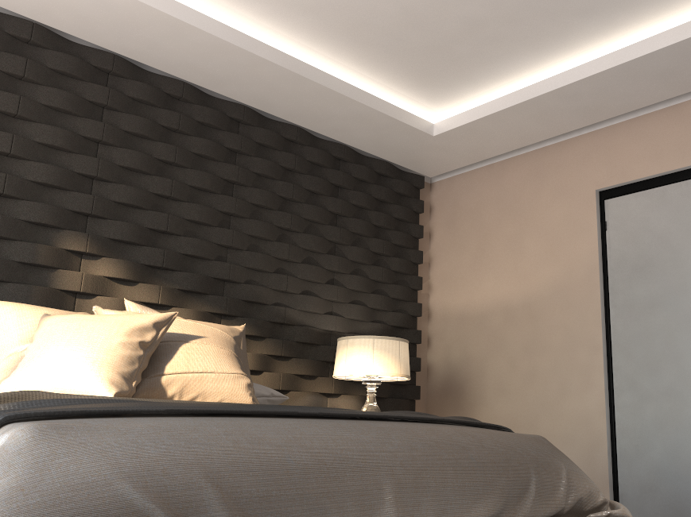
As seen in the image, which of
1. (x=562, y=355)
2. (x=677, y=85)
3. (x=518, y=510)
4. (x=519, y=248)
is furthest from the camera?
(x=519, y=248)

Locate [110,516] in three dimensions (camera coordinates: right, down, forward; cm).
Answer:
(-42, 47, 132)

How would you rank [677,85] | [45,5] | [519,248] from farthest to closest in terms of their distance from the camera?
1. [519,248]
2. [677,85]
3. [45,5]

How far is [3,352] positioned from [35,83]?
1502 mm

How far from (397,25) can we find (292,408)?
2.45 m

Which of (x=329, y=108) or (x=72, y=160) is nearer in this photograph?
(x=72, y=160)

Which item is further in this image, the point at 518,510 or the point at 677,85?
the point at 677,85

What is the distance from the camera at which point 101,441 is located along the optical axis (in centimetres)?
145

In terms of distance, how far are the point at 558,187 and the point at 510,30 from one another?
1.25 meters

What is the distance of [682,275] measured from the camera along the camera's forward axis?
150 inches

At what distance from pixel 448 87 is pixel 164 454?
11.1ft

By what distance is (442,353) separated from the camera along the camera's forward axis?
508cm

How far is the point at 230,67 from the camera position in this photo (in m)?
3.95

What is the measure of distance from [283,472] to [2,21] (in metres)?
2.96

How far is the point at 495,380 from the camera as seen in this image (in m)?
4.66

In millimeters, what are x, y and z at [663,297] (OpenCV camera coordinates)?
(1836, 226, 3878)

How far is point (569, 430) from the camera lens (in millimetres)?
4142

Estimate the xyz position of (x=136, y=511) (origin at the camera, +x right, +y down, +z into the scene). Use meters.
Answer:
(-0.39, 0.47, 1.36)

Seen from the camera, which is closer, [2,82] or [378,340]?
[2,82]

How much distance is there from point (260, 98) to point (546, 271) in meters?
2.12

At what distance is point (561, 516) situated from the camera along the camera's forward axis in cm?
230

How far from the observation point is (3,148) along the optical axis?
11.3 feet

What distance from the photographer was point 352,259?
15.6ft
